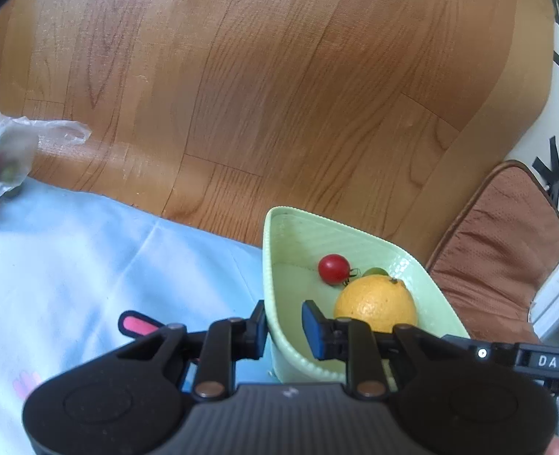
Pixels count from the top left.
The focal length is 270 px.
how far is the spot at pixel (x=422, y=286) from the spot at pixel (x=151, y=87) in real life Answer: 13.2 inches
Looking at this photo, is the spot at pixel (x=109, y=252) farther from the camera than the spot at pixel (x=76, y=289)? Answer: yes
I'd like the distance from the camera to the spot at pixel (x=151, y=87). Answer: 8.9 inches
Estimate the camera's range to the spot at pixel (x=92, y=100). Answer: 9.0 inches
